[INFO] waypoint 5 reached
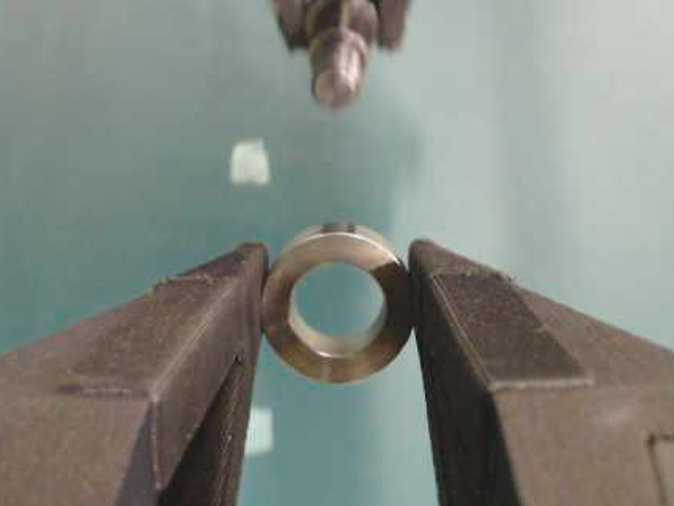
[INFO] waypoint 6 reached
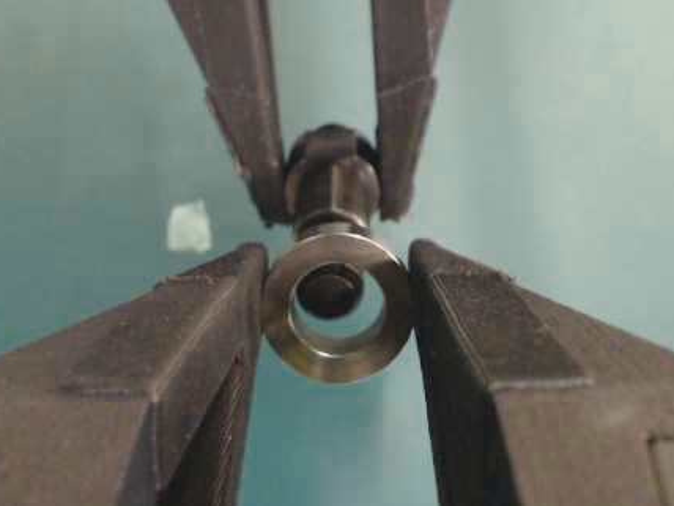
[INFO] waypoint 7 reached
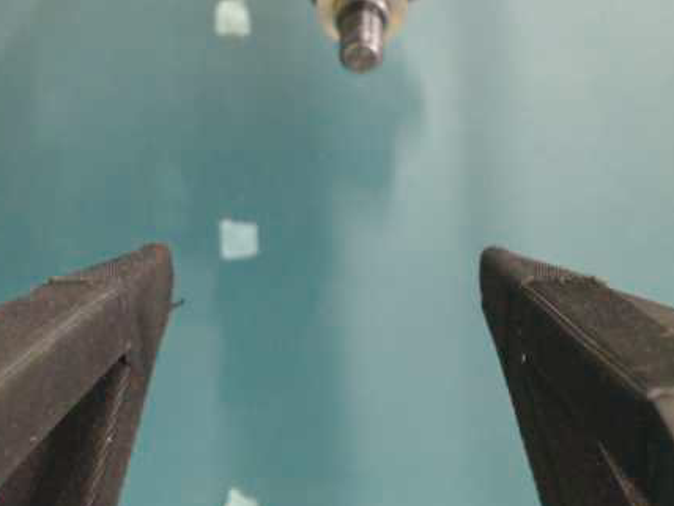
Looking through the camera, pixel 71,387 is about 11 centimeters away.
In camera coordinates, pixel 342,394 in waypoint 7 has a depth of 27 centimeters.
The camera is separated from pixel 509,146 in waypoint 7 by 31 centimeters.
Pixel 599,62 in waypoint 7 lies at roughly 32 centimeters from the camera.
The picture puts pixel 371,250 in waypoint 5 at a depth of 16 centimeters.
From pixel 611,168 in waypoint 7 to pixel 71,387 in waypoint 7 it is 23 centimeters.
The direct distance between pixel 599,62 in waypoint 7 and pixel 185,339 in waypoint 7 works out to 16 centimeters.
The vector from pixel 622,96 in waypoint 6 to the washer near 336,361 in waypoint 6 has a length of 14 centimeters.
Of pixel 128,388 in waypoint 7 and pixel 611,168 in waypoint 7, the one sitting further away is pixel 611,168 in waypoint 7.
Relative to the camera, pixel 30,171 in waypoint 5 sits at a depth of 26 centimeters.
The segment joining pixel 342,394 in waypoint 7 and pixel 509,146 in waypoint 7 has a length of 10 centimeters.
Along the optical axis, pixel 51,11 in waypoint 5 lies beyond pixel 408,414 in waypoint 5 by 6 centimeters.
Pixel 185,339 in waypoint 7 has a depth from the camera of 28 centimeters.
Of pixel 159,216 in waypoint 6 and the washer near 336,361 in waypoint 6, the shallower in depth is the washer near 336,361 in waypoint 6.
